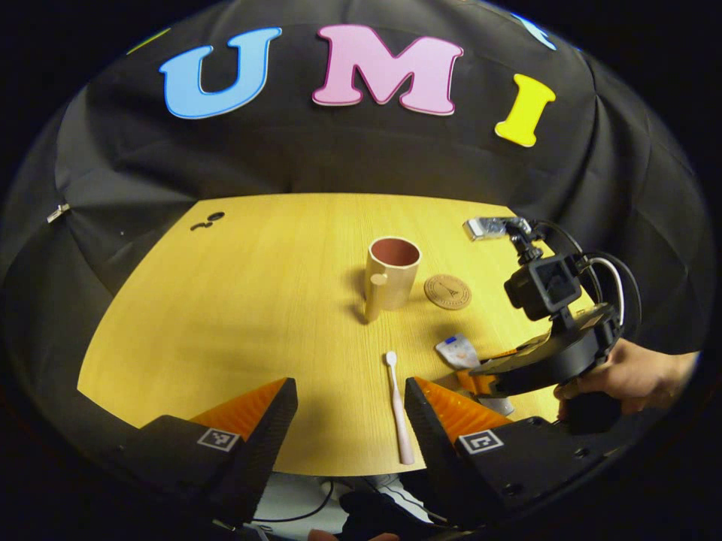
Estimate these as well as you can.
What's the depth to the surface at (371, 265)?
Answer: 327 mm
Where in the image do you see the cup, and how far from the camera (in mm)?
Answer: (391, 274), 321 mm
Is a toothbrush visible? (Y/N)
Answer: Y
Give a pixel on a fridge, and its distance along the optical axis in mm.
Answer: fridge not visible
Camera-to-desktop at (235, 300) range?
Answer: 358 mm
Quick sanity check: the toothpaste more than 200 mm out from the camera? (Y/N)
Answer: Y
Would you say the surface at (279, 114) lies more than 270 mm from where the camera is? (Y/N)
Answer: Y
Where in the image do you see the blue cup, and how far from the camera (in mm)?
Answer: not visible
